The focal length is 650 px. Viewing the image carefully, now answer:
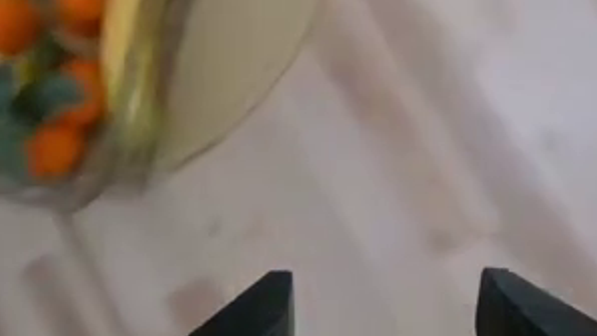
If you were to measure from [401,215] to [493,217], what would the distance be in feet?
0.197

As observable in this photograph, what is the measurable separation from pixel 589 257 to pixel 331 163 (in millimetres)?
178

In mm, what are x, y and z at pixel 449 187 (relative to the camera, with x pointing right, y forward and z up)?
(101, 427, -13)

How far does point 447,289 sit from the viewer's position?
418mm

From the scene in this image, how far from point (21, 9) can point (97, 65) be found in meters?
0.064

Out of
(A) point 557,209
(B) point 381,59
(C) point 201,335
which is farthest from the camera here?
(B) point 381,59

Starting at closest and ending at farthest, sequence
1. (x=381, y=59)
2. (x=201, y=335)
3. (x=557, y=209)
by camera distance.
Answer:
(x=201, y=335)
(x=557, y=209)
(x=381, y=59)

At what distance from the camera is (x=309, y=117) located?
1.485 feet

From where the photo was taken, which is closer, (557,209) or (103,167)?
(557,209)

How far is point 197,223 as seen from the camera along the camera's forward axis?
17.97 inches

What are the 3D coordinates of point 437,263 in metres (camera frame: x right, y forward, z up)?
(0.092, 0.422, -0.063)

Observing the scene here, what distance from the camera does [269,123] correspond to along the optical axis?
0.457 meters

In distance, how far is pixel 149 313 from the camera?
0.453m

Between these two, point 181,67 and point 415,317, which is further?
point 181,67

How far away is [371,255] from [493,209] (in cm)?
8.6

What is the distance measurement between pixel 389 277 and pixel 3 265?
28.1 centimetres

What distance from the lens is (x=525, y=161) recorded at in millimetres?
420

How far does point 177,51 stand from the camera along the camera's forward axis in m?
0.476

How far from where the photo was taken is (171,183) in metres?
0.464

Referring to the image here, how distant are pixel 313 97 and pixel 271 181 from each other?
0.215 ft

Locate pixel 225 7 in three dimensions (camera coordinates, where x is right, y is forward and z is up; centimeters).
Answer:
(-5.2, 47.4, 11.6)

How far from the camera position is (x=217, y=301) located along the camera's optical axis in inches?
17.55

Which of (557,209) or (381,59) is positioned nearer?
(557,209)
